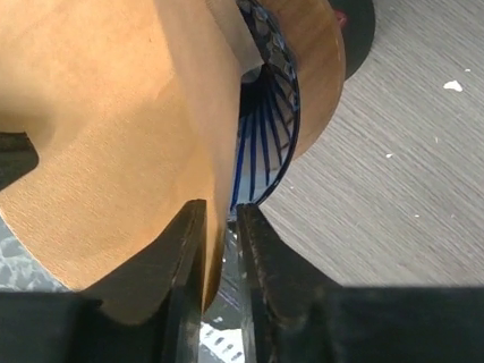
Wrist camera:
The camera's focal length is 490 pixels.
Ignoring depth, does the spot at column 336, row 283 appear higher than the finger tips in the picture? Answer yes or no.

no

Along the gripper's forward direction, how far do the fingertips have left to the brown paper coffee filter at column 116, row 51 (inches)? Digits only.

0.6

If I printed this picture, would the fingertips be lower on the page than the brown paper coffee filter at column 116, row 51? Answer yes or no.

yes

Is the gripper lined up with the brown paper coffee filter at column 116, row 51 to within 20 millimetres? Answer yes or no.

no

